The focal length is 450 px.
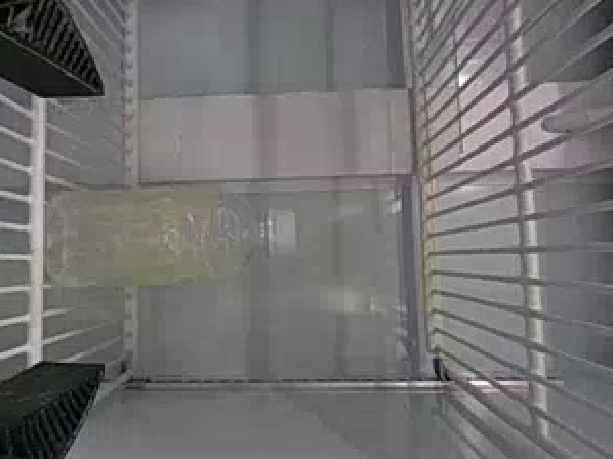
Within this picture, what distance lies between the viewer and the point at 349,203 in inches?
17.46

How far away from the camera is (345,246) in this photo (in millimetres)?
443

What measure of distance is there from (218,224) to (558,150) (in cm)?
34.1

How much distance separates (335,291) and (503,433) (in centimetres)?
19.0

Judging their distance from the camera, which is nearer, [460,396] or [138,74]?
[460,396]

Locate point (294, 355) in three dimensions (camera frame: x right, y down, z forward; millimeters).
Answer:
(-13, 123, 437)

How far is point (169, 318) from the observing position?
1.410ft

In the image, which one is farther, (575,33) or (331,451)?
(575,33)

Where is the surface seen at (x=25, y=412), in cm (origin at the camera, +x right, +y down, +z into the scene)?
(-7.6, 5.0, 11.4)

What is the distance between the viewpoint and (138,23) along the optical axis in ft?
1.444

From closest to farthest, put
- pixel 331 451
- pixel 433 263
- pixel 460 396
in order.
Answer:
1. pixel 331 451
2. pixel 460 396
3. pixel 433 263

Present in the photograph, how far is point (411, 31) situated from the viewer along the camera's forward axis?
0.436 metres

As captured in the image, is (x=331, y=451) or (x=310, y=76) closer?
(x=331, y=451)

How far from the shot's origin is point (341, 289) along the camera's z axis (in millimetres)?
442

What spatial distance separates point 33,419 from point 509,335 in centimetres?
24.9

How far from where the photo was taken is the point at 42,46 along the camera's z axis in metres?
0.128

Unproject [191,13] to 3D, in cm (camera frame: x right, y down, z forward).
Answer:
(-11.9, -22.4, 44.9)

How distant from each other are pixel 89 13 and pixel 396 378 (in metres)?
0.443

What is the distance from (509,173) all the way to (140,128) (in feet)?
1.178

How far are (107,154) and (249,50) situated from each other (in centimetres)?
17.7

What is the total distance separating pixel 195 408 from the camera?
33.0cm

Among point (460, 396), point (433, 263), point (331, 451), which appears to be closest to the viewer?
point (331, 451)

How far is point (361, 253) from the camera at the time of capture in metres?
0.444
